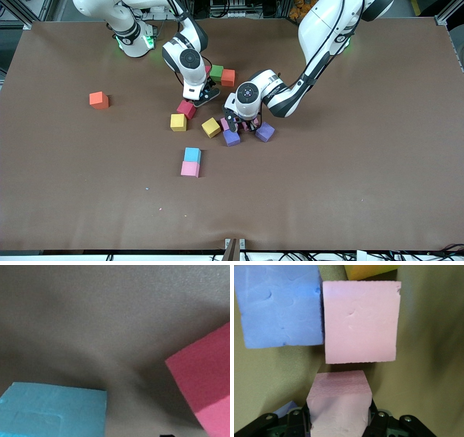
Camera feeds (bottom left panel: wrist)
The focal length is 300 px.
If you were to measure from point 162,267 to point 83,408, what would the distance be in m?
0.090

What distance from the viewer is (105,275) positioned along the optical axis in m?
0.168

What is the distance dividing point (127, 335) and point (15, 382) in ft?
0.247

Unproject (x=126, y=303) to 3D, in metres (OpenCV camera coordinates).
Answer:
(0.006, -0.028, 0.174)

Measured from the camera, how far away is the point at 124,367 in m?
0.186

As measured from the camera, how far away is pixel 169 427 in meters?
0.201

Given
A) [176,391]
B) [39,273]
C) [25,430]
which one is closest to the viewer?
[25,430]

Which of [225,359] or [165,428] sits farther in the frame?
[165,428]

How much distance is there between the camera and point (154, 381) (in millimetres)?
190

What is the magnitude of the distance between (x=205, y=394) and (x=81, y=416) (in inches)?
2.44

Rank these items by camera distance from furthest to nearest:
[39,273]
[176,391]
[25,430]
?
1. [176,391]
2. [39,273]
3. [25,430]

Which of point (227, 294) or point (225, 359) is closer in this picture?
point (225, 359)

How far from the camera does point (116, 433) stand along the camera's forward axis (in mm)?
201

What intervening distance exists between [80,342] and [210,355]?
0.073m

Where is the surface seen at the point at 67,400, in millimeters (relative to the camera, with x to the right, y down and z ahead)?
(-27, 28, 170)

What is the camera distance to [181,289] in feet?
0.567

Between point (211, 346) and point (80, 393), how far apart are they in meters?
0.079

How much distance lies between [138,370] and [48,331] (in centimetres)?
5.9

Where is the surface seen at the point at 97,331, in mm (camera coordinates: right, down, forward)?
(-11, -11, 178)

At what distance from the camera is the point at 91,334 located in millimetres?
179

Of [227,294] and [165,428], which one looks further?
[165,428]

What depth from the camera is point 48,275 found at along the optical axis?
6.55 inches

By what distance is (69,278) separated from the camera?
0.168 metres
